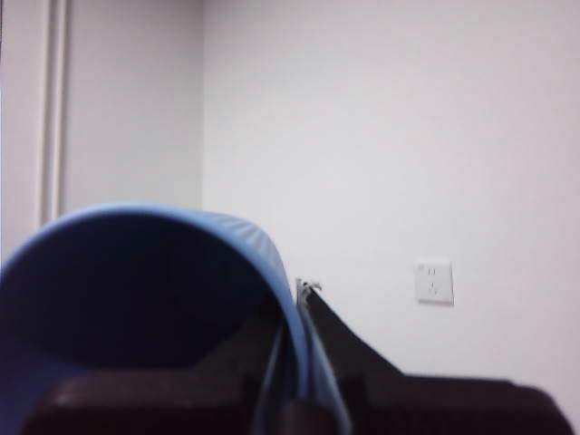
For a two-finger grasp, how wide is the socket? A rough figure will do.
9 centimetres, roughly.

